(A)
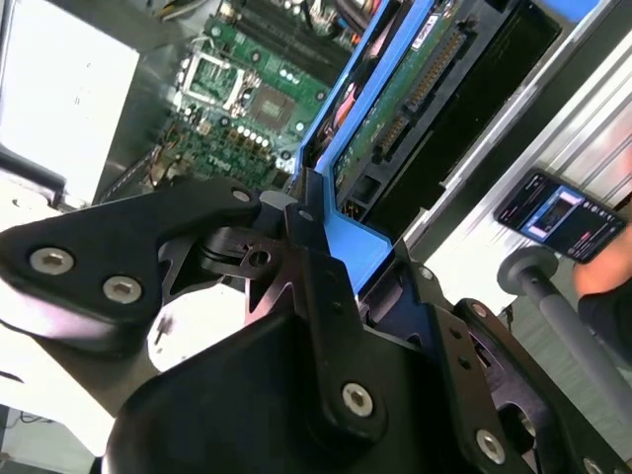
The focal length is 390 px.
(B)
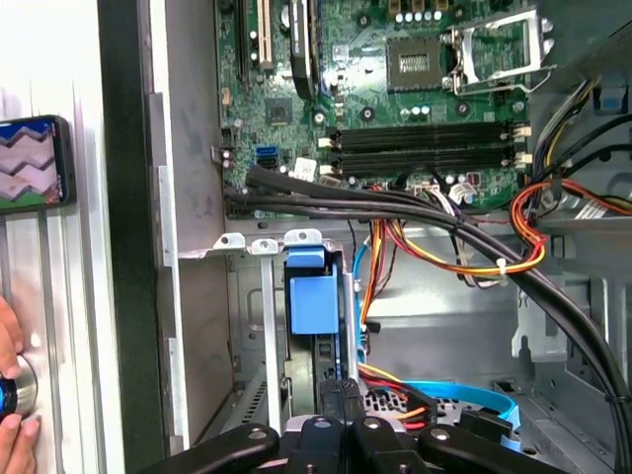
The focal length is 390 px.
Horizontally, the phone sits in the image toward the left.
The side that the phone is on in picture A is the right.
